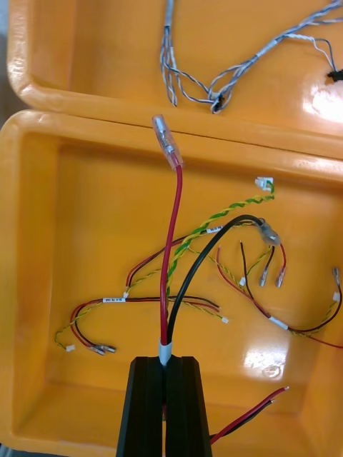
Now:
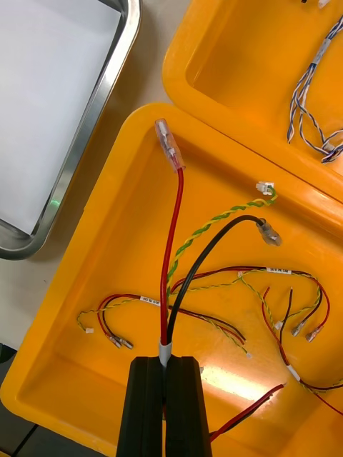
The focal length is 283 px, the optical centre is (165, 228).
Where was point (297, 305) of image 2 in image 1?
[254, 255]
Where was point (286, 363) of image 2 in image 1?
[268, 316]
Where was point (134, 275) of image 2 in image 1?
[89, 281]
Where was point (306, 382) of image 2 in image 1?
[296, 328]
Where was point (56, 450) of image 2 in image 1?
out of view
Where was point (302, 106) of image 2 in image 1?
[174, 68]
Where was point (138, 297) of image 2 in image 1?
[101, 300]
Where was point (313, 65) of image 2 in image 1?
[166, 27]
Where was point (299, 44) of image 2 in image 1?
[147, 14]
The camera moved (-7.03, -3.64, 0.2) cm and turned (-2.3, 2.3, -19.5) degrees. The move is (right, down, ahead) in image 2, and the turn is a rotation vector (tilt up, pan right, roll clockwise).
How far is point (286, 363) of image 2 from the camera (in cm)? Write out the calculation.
In image 1: (268, 316)
Lens distortion: small
Corrected for the turn = (268, 316) rotated by (2.3, -2.3, 19.5) degrees = (222, 330)
Shift in x = 222 − 286 = -64 px
Pixels from centre = 222 − 165 = 57 px
Depth = (focal length × move right − pixels from centre × move ahead) ÷ shift = (283 × (-7.03) − 57 × 0.2) ÷ (-64) = (-1989.49 − 11.4) ÷ (-64) = -2000.89 ÷ (-64) = 31.3 cm
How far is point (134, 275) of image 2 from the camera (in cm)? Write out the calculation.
In image 1: (89, 281)
Lens distortion: small
Corrected for the turn = (89, 281) rotated by (2.3, -2.3, 19.5) degrees = (66, 240)
Shift in x = 66 − 134 = -68 px
Pixels from centre = 66 − 165 = -99 px
Depth = (focal length × move right − pixels from centre × move ahead) ÷ shift = (283 × (-7.03) − (-99) × 0.2) ÷ (-68) = (-1989.49 − (-19.8)) ÷ (-68) = -1969.69 ÷ (-68) = 29.0 cm
